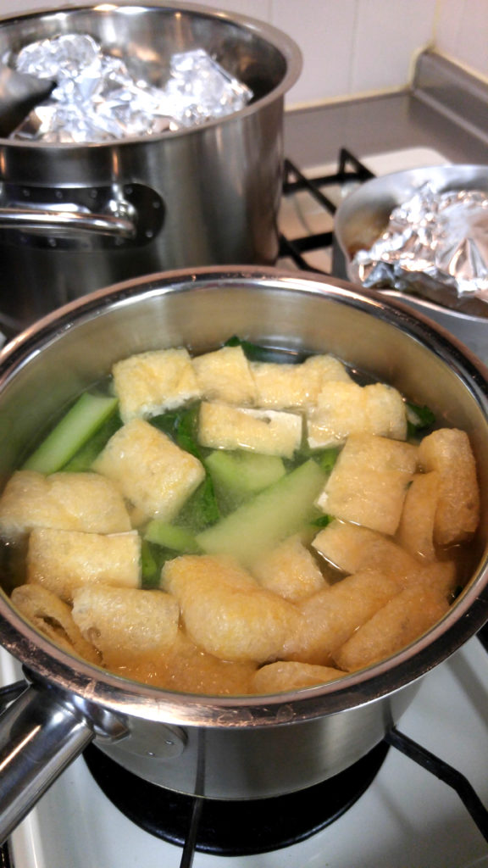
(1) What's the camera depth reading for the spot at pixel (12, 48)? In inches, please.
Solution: Estimated at 20.5 inches.
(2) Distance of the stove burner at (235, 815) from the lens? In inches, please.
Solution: Somewhere near 13.9 inches.
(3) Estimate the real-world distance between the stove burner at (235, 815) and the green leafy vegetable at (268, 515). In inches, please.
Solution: Straight line: 4.4 inches.
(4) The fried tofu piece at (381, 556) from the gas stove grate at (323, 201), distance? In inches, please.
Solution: Best guess: 10.4 inches.
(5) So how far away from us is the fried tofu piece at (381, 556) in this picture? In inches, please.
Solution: Maybe 14.2 inches.
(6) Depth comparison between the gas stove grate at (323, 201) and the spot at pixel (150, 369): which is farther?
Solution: The gas stove grate at (323, 201) is further away.
